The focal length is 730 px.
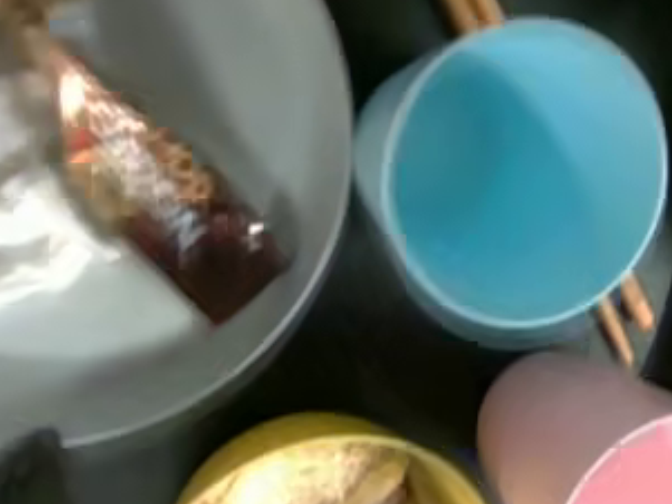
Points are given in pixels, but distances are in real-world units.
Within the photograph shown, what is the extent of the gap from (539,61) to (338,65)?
0.242 ft

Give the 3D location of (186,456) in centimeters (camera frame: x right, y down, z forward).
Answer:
(-5.2, 7.1, 26.5)

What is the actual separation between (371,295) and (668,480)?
4.68 inches

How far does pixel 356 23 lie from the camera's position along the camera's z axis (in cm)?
24.4

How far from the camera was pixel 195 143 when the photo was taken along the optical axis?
0.240 metres

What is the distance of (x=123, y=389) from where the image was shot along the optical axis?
246mm

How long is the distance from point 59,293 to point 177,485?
3.14 inches

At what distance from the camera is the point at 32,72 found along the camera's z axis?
20.5cm

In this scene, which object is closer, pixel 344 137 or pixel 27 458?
pixel 27 458

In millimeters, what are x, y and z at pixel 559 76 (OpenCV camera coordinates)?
(63, -49, 196)

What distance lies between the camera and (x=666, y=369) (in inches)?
11.53

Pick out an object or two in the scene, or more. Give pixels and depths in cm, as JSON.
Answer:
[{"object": "snack wrapper", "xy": [150, 188], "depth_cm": 22.1}, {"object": "pale grey plate", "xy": [204, 7], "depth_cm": 23.2}]

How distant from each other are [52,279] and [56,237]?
0.014 metres

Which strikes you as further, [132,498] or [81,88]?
[132,498]

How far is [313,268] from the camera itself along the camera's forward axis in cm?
24.3

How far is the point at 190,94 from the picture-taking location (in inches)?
9.33

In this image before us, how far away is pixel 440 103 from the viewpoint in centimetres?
24.5

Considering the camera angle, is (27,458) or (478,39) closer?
(27,458)
